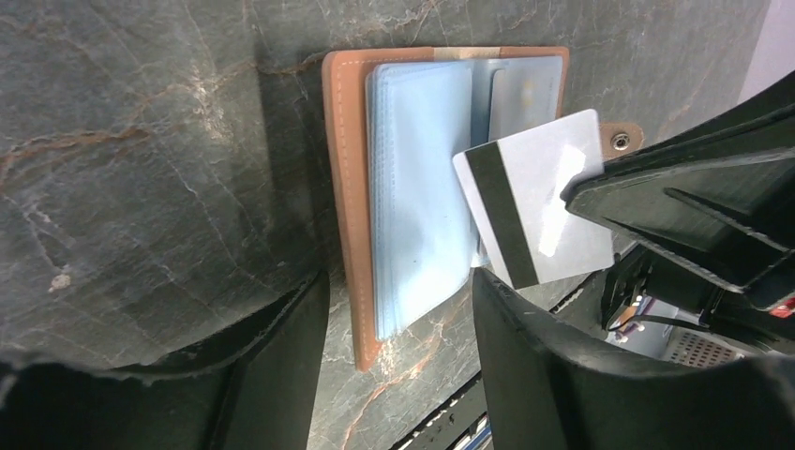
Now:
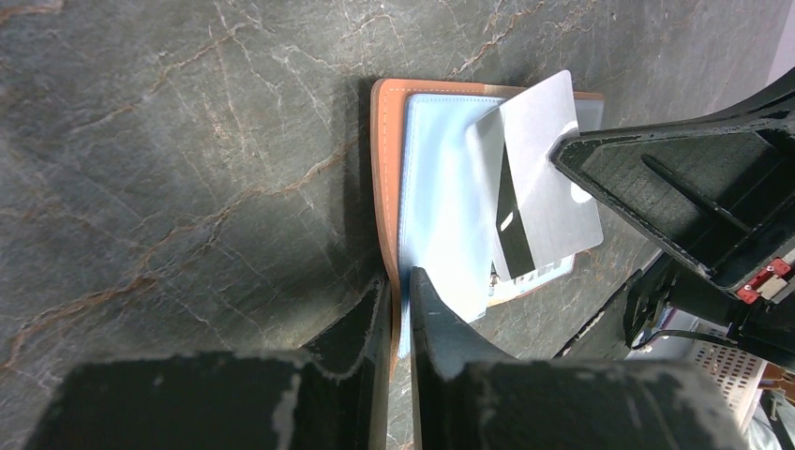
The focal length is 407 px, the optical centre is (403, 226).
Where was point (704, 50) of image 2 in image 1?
[685, 39]
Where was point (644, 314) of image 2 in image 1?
[621, 297]
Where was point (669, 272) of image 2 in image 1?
[646, 260]
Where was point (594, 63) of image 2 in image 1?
[581, 23]
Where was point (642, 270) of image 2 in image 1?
[621, 254]
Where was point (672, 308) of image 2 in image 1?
[651, 298]
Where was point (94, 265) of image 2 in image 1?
[88, 102]
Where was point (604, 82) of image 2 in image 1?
[590, 46]
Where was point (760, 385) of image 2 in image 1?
hidden
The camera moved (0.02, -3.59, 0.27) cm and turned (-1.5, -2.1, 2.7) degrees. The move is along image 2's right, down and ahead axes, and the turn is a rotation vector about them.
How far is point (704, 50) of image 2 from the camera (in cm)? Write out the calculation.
In image 1: (685, 39)
Lens distortion: small
With the camera's turn undone = (685, 39) rotated by (1.5, 2.1, -2.7) degrees = (702, 7)
Shift in y = 7 - 50 = -43 px
Pixels from centre = 7 - 226 = -219 px
Depth = (focal length * move down - pixels from centre * move ahead) / shift = (407 * (-3.59) - (-219) * 0.27) / (-43) = (-1461.13 - (-59.13)) / (-43) = -1402 / (-43) = 32.6 cm
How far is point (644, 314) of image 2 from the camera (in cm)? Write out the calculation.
In image 1: (621, 297)
Lens distortion: small
With the camera's turn undone = (621, 297) rotated by (1.5, 2.1, -2.7) degrees = (643, 277)
Shift in y = 277 - 314 = -37 px
Pixels from centre = 277 - 226 = 51 px
Depth = (focal length * move down - pixels from centre * move ahead) / shift = (407 * (-3.59) - 51 * 0.27) / (-37) = (-1461.13 - 13.77) / (-37) = -1474.9 / (-37) = 39.9 cm
